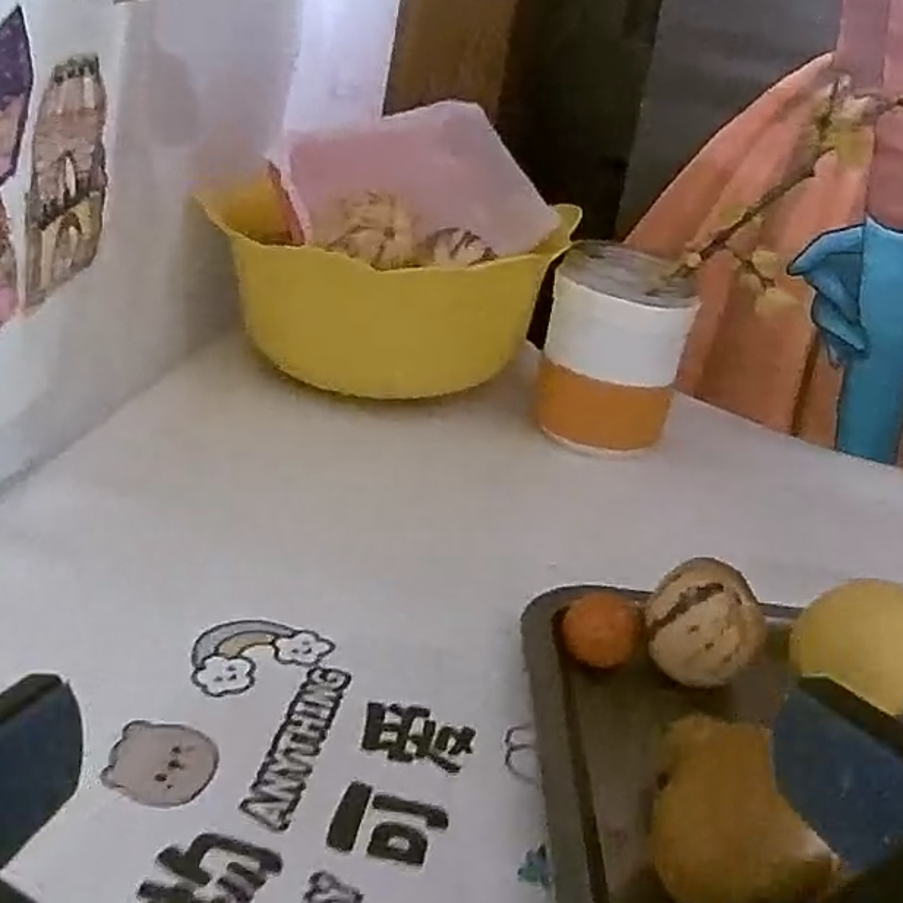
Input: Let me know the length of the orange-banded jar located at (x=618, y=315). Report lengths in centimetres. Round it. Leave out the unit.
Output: 12
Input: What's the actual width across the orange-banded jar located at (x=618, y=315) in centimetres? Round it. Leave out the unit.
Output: 8
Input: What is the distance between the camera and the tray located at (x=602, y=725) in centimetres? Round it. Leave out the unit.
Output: 37
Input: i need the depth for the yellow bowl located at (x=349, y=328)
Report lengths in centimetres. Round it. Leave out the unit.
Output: 57
